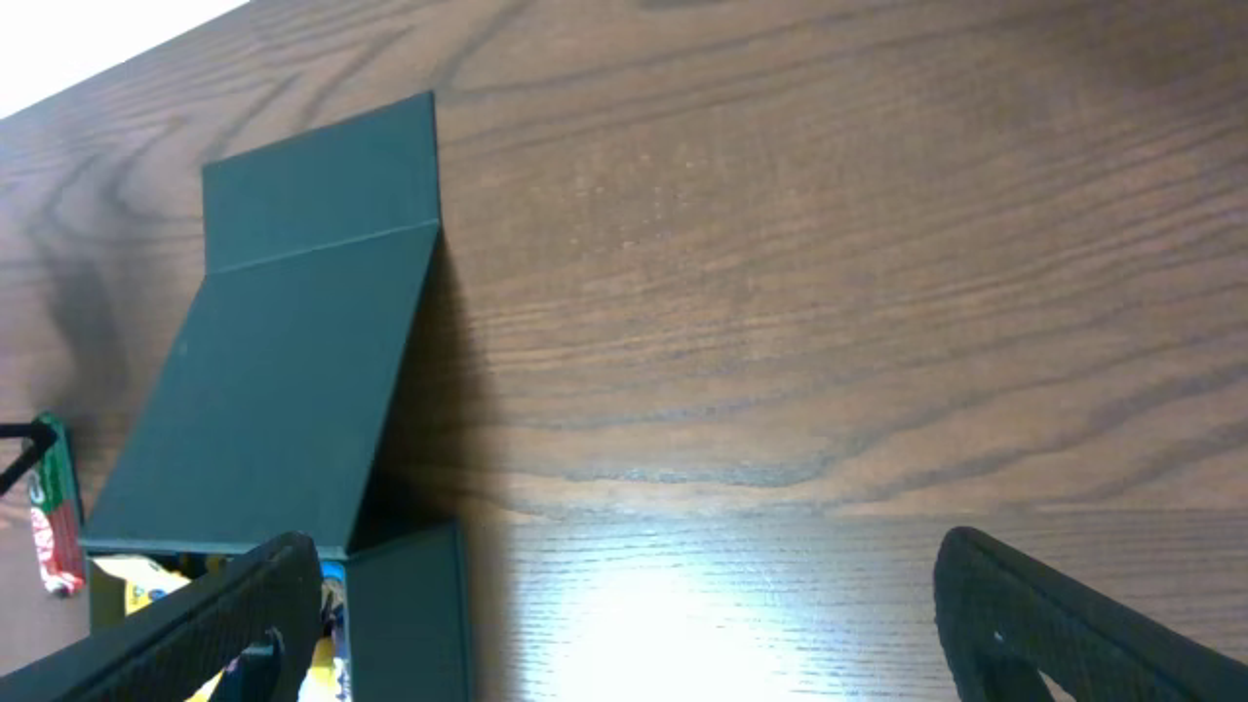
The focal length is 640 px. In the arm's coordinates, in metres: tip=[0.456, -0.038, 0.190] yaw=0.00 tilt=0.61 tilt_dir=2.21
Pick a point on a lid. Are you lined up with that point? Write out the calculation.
Lid: at (244, 465)
Where the gripper would land, going straight down: (795, 450)
Offset right in the image ≈ -0.269 m
Offset up in the image ≈ -0.014 m
Image right, in the arm's axes = (cos(yaw), sin(yaw)) = (cos(0.00), sin(0.00)) = (1.000, 0.000)
Image up, in the arm's axes = (-sin(yaw), cos(yaw)) = (0.000, 1.000)
Move = offset right × image right + offset up × image up = -0.269 × (1.000, 0.000) + (-0.014) × (0.000, 1.000) = (-0.269, -0.014) m
Goal = tip + move = (0.456, -0.038) + (-0.269, -0.014) = (0.187, -0.052) m
Distance to move = √((-0.269)² + (-0.014)²) = 0.269 m
Lined up (within 0.02 m)? 0.269 ≥ 0.02, so no
